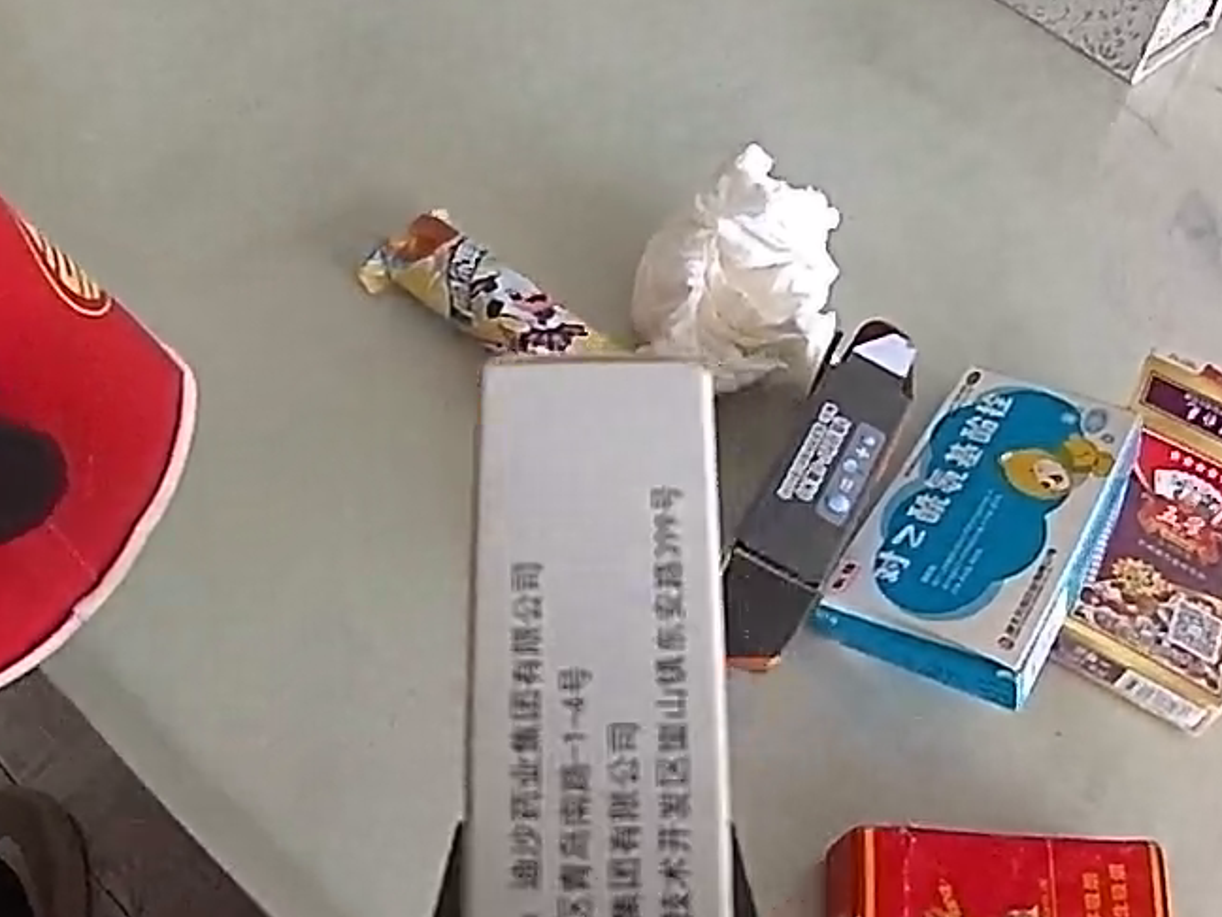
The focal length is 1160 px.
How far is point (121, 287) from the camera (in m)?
0.374
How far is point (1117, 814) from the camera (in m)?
0.305
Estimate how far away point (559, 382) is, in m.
0.096
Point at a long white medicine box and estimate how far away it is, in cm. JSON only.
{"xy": [598, 878], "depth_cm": 8.3}
